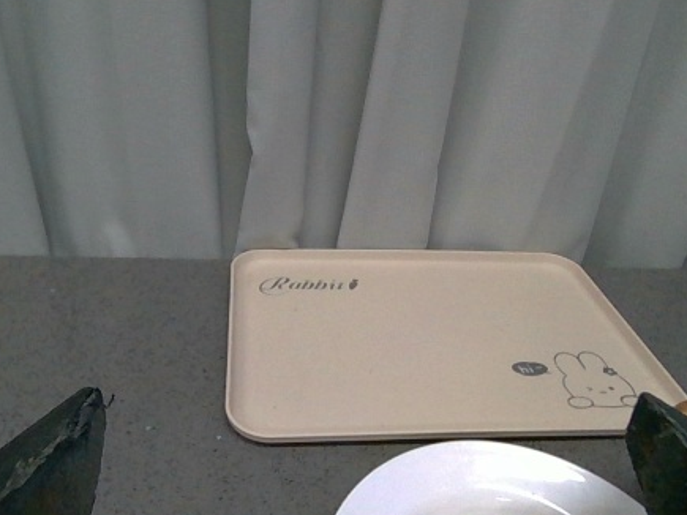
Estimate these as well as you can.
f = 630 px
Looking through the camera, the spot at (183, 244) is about 66.0cm away.
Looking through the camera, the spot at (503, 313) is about 63.2cm away.
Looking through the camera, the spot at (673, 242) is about 74.5cm away.
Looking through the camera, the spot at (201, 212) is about 64.3cm away.
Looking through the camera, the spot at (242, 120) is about 61.0cm away.
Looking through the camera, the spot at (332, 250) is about 68.1cm away.
